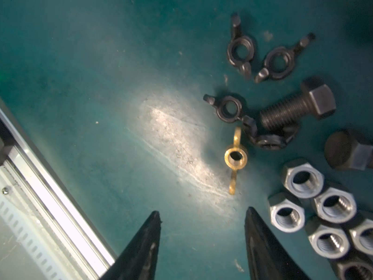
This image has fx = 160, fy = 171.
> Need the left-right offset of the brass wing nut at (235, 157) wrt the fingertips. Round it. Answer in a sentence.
Seen from the wrist camera, the brass wing nut at (235, 157) is offset from the fingertips by 3 cm right.
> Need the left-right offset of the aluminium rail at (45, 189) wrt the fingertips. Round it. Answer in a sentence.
Seen from the wrist camera, the aluminium rail at (45, 189) is offset from the fingertips by 19 cm left.
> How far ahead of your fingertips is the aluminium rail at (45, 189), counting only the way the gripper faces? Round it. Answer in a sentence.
The approach depth from the fingertips to the aluminium rail at (45, 189) is about 8 cm.
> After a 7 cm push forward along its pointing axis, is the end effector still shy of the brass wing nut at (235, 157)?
no
